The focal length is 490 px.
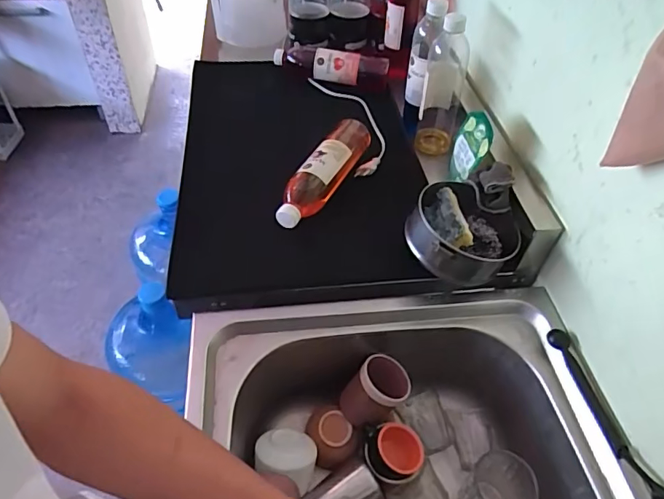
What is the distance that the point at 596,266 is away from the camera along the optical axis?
0.574 meters

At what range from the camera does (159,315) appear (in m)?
1.095

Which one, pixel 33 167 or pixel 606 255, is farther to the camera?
pixel 33 167

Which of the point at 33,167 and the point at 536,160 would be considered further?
the point at 33,167

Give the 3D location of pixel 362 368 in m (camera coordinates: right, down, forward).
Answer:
(0.042, 0.160, 0.674)

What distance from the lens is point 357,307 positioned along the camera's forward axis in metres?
0.660

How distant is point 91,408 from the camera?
354 millimetres

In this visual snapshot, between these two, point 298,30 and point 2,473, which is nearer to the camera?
point 2,473

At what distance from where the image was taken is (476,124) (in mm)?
707

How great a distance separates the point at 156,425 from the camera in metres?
0.366

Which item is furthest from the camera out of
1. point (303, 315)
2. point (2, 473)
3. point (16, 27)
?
point (16, 27)

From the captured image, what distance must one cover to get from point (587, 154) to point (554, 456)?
36.0cm

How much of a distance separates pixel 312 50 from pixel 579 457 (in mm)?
784

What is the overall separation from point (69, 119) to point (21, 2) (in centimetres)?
45.7

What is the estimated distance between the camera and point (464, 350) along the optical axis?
681 millimetres

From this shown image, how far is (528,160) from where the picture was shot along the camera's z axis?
701 mm

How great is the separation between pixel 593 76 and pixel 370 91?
44.8 cm

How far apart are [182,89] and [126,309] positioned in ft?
4.653

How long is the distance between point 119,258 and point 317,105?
938 millimetres

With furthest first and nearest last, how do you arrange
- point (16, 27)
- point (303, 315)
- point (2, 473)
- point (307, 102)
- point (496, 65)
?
point (16, 27) > point (307, 102) > point (496, 65) > point (303, 315) > point (2, 473)

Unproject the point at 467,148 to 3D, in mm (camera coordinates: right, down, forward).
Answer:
(203, -153, 728)

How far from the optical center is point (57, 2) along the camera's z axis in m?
1.586

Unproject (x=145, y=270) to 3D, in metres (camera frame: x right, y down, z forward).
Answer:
(-0.474, 0.052, 1.235)
